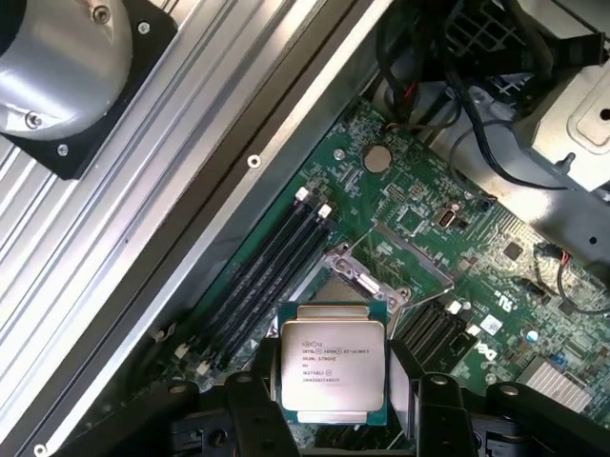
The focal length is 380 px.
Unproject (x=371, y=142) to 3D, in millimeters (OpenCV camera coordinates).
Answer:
(50, -68, 280)

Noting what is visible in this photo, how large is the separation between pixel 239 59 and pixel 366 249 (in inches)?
7.36

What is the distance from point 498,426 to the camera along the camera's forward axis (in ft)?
0.298

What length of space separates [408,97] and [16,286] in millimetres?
367

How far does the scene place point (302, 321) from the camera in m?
0.139

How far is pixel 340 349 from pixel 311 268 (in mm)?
150

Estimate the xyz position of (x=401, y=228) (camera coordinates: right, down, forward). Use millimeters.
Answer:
(73, -3, 283)

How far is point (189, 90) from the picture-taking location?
31.1 centimetres

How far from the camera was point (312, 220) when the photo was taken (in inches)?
11.11

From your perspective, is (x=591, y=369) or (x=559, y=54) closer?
(x=559, y=54)

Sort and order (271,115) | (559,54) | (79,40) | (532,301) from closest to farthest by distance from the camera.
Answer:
(271,115), (559,54), (79,40), (532,301)

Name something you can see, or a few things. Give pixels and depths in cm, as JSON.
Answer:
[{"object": "cpu", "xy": [331, 367], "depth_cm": 13.6}]

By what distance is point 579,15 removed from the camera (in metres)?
0.193

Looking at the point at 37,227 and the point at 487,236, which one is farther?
the point at 37,227

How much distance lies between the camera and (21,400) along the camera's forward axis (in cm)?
33.3

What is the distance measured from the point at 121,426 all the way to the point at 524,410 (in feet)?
0.306

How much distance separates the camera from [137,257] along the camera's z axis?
0.137 metres

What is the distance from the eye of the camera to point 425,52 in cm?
27.1
